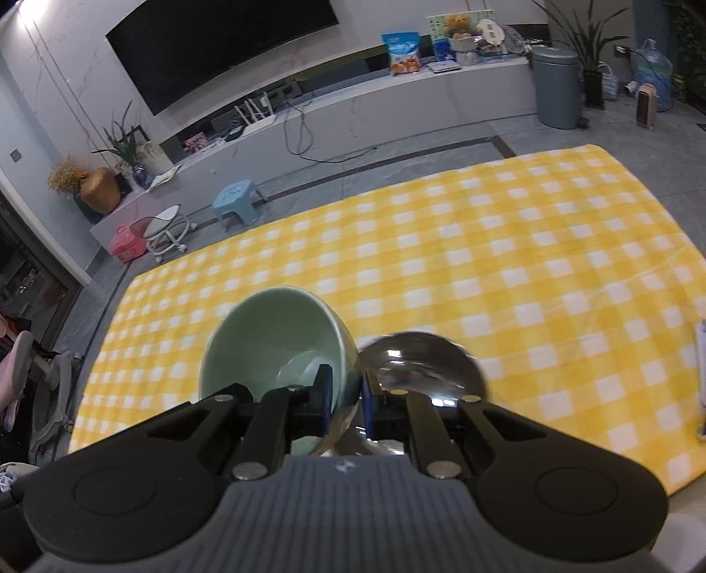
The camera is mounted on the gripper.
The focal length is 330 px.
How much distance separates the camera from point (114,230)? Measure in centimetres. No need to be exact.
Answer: 188 centimetres
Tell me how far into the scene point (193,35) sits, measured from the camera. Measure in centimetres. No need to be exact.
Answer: 113 centimetres
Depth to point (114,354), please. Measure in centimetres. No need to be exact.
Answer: 55 centimetres
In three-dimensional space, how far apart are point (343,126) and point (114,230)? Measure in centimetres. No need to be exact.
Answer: 171 centimetres
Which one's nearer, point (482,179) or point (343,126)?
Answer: point (482,179)
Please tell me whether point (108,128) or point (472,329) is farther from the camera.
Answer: point (108,128)
